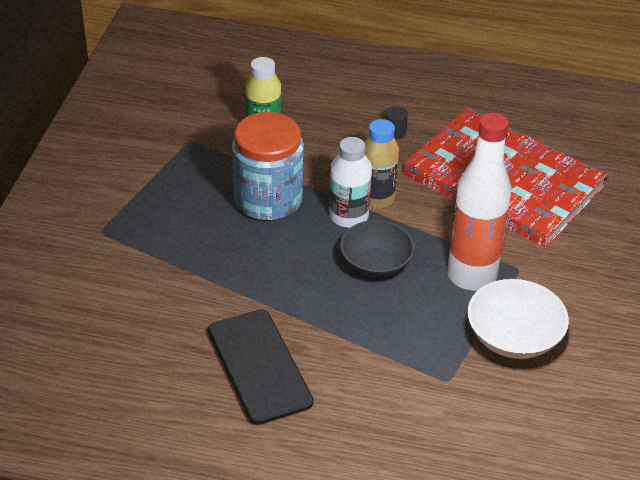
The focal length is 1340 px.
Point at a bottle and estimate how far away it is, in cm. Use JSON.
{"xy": [350, 184], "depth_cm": 159.6}
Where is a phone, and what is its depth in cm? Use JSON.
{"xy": [260, 367], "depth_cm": 147.1}
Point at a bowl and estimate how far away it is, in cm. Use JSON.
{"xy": [377, 248], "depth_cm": 161.4}
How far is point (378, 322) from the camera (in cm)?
153.3
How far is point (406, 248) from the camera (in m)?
1.594
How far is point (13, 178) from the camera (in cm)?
187.2
